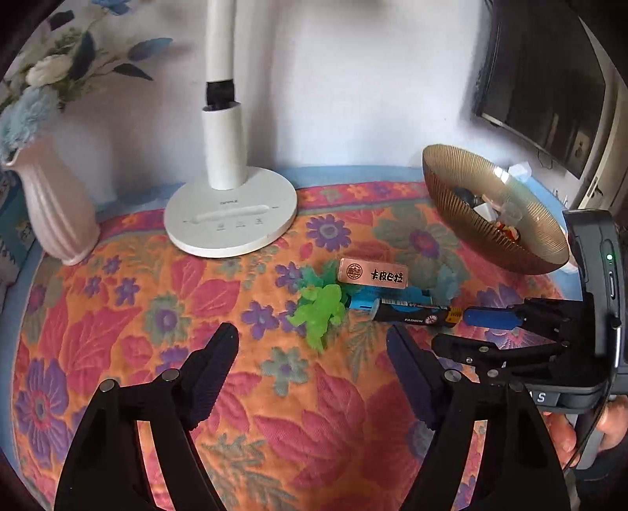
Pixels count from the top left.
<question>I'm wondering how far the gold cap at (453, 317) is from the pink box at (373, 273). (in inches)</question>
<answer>Estimated: 3.3 in.</answer>
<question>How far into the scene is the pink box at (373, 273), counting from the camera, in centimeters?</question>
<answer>Its depth is about 18.1 cm.</answer>
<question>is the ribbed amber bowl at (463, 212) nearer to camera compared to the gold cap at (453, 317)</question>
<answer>no</answer>
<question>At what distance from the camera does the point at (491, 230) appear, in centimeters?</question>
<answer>Around 18.4 cm.</answer>
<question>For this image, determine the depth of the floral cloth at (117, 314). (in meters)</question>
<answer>Estimated at 0.163 m.</answer>
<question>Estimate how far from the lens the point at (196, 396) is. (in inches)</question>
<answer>It's 2.5 in away.</answer>
